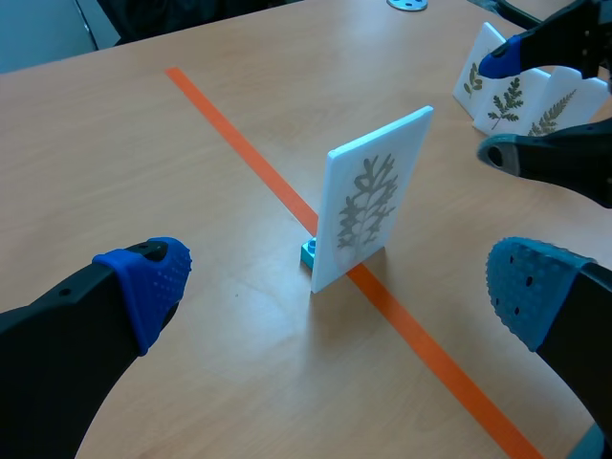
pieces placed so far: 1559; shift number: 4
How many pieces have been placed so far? 1559 pieces
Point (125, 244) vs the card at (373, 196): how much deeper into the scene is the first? The gap is 0.070 m.
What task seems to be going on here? Picking up or placing a plant-print card
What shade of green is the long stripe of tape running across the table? The stripe running across the table isn't green; it's orange.
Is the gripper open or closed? Open
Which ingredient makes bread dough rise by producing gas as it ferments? Yeast
